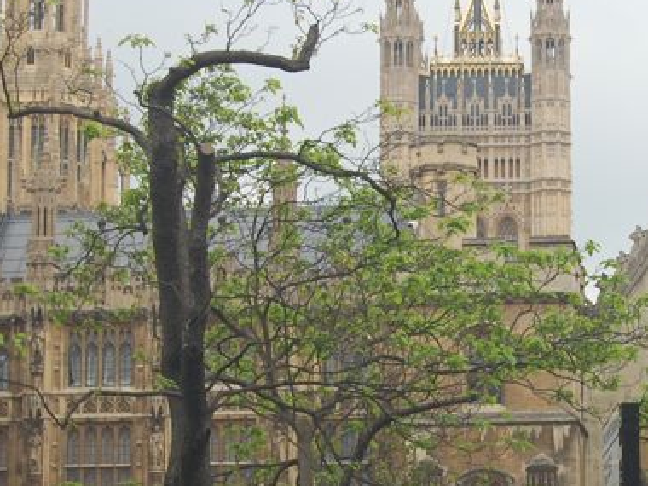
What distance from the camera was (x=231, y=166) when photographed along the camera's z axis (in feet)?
80.3

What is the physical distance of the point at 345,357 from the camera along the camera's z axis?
102 ft

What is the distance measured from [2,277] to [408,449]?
37153mm

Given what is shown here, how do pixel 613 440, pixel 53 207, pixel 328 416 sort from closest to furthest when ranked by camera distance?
pixel 613 440, pixel 328 416, pixel 53 207

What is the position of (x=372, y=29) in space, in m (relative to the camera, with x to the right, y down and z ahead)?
(0.57, -2.49, 24.26)

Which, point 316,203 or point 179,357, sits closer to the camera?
point 179,357

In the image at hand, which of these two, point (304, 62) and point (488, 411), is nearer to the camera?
point (304, 62)

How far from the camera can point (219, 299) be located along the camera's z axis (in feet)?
89.8

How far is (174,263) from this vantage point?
19.2 meters

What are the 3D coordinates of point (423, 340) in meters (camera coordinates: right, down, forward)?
(1.47, 1.44, 30.46)

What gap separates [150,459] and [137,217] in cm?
3719

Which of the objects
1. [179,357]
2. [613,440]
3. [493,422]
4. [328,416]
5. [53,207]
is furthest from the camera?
[53,207]

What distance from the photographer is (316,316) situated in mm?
27684

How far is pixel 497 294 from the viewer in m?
28.4

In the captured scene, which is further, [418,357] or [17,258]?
[17,258]

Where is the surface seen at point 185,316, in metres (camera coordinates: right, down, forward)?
(-1.29, 0.69, 19.40)

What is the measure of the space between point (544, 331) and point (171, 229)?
9.07 meters

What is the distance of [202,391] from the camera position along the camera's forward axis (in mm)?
19350

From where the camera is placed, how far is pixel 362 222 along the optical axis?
2673cm

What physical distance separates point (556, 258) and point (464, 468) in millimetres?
14027

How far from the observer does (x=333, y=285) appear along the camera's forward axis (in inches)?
1196

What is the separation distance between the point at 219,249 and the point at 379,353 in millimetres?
2727

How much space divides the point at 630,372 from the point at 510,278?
17.1m
